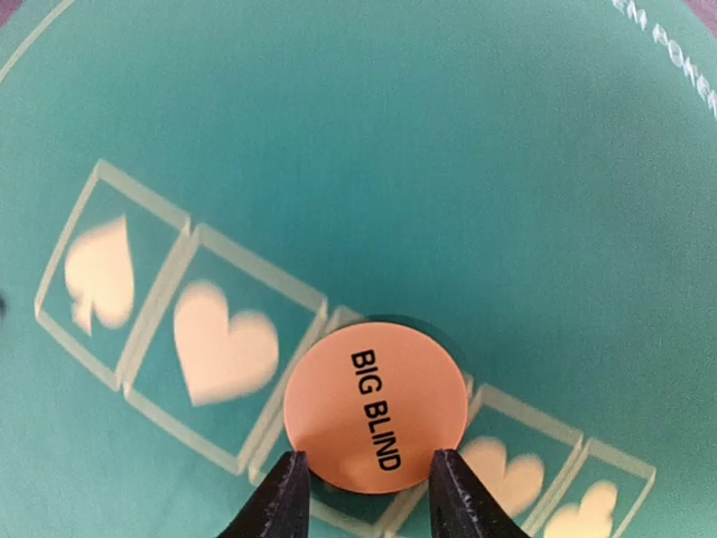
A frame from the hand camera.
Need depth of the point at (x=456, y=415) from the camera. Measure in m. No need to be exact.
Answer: 0.09 m.
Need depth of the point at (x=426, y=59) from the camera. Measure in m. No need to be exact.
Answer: 0.10 m.
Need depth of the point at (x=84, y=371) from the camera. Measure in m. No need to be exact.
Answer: 0.09 m.
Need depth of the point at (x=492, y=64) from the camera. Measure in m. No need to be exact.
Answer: 0.10 m.
